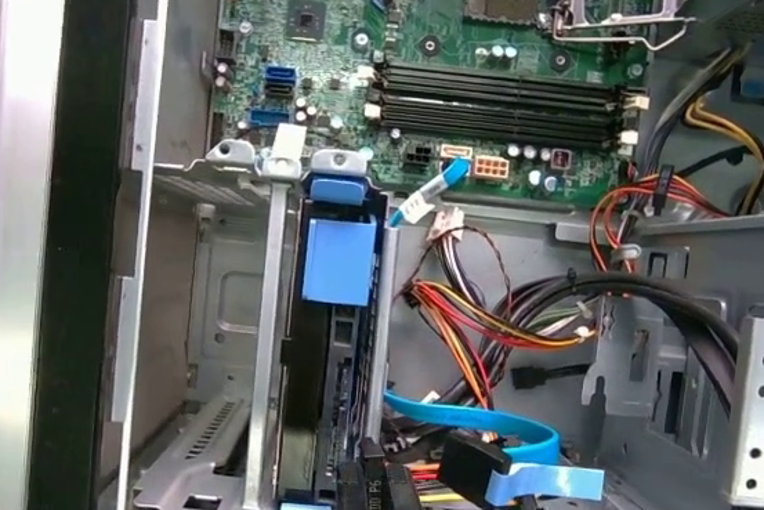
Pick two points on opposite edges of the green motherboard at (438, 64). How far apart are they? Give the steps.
Physical size ≈ 24.1 cm
Endpoints: (216, 51), (643, 77)
Apparent size = √((643 - 216)² + (77 - 51)²) = 428 px
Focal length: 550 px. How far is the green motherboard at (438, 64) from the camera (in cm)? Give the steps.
Depth = focal length × physical size / apparent size = 550 × 24.1 / 428 = 31.0 cm
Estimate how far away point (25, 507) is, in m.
0.159
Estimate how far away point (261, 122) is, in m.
0.306
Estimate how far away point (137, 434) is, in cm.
22.6
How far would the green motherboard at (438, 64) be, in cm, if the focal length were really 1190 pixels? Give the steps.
Depth = focal length × physical size / apparent size = 1190 × 24.1 / 428 = 67.0 cm
